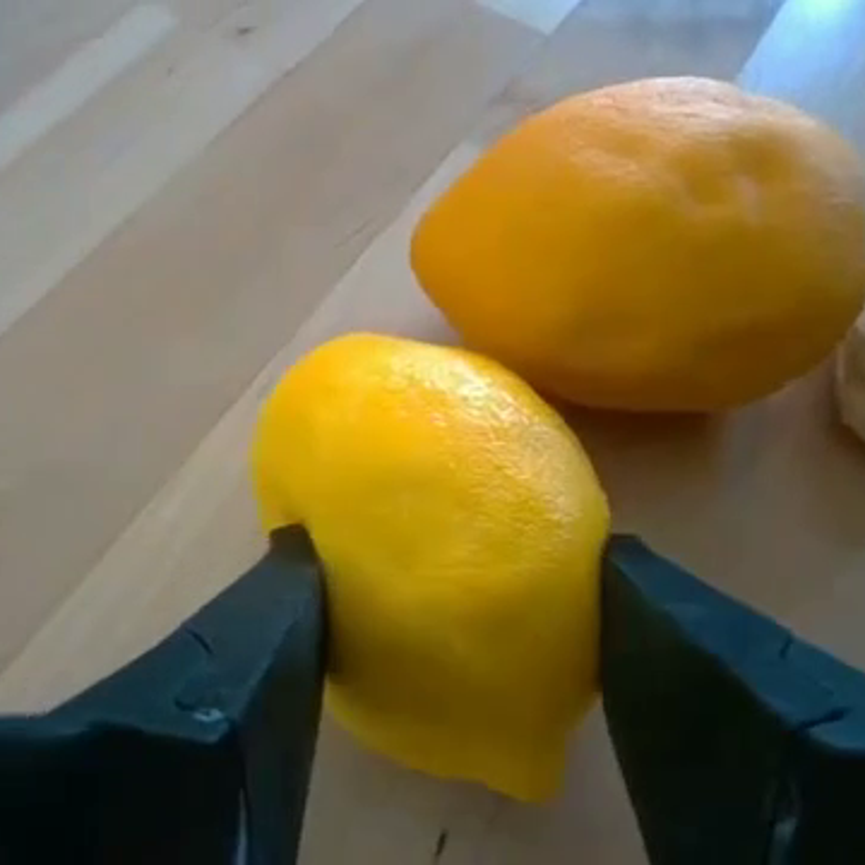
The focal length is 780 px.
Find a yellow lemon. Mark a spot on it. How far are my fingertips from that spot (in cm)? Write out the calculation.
Where the fingertips would meet: at (451, 576), depth: about 11.0 cm
Yellow lemon: at (443, 553), depth: about 9.4 cm
Forward = object depth - fingertip depth = 9.4 - 11.0 = -1.6 cm
Right of the fingertips: about -0.2 cm
Down from the fingertips: about -0.5 cm
Straight-line distance = sqrt(forward^2 + right^2 + down^2) = sqrt((-1.6)^2 + (-0.2)^2 + (-0.5)^2) = 1.7 cm
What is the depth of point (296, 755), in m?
0.095
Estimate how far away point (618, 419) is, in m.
0.155
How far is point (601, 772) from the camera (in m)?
0.125
